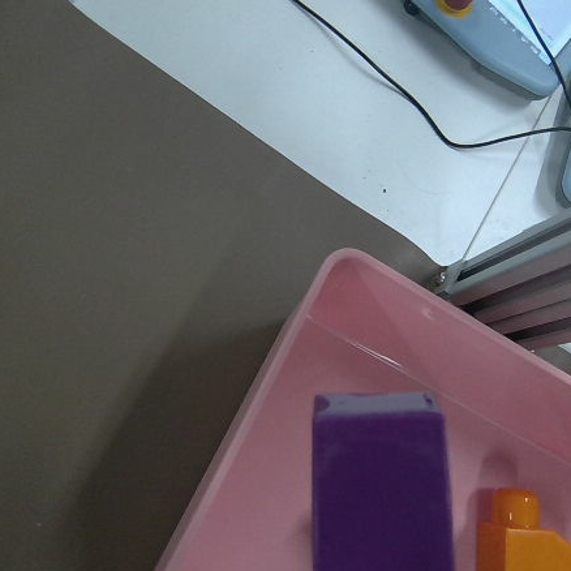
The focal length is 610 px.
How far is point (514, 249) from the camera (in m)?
0.317
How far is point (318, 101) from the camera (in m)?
0.520
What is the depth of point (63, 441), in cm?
30.6
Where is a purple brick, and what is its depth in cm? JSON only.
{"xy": [381, 471], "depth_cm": 13.7}
